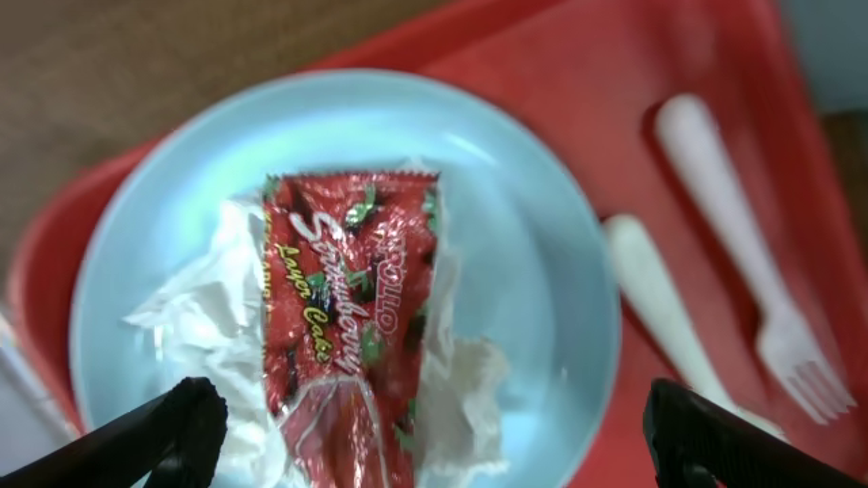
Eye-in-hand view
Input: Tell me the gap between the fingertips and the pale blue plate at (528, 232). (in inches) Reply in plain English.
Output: Distance from the fingertips to the pale blue plate at (528, 232): 3.7 inches.
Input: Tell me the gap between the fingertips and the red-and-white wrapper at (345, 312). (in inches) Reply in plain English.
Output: Distance from the fingertips to the red-and-white wrapper at (345, 312): 2.0 inches.
